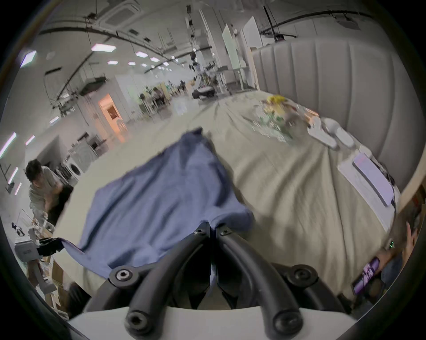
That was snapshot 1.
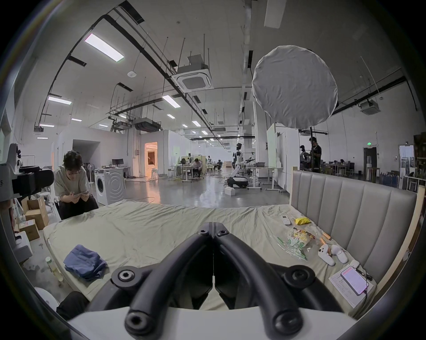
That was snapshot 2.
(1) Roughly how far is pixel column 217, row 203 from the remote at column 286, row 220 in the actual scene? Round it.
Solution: 201 cm.
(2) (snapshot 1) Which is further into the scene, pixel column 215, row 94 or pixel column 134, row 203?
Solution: Pixel column 215, row 94.
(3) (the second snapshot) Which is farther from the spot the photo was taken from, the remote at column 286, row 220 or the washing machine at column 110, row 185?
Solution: The washing machine.
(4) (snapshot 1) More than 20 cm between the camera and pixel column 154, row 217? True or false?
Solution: True.
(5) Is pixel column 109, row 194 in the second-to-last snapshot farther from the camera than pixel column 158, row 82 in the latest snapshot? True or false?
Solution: False.
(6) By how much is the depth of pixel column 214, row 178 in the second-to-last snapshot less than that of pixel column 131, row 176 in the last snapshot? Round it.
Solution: 653 cm.
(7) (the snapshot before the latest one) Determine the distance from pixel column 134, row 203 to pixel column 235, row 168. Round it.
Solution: 32 cm.
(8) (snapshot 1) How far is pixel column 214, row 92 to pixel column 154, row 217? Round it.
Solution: 405 cm.
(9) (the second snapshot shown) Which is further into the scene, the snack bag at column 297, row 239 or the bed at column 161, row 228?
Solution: The bed.
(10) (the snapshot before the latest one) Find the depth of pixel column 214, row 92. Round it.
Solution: 344 cm.
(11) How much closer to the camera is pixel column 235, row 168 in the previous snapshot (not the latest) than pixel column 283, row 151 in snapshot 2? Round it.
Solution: 318 cm.
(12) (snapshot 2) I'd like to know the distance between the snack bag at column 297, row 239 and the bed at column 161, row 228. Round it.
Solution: 83 cm.
